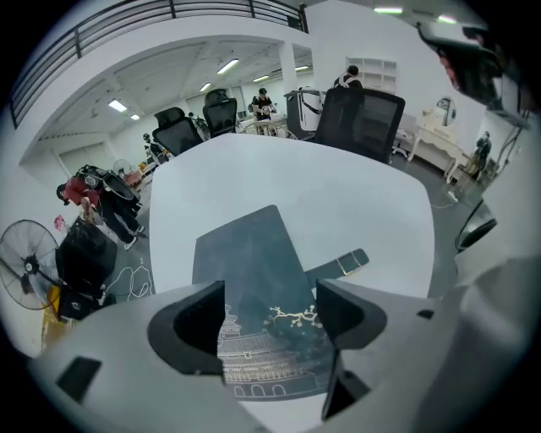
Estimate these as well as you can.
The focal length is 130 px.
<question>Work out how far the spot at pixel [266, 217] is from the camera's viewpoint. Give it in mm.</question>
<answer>Around 213mm.</answer>
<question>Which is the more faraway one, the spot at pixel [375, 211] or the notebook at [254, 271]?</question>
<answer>The spot at pixel [375, 211].</answer>
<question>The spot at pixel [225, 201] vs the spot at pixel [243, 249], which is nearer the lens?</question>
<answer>The spot at pixel [243, 249].</answer>
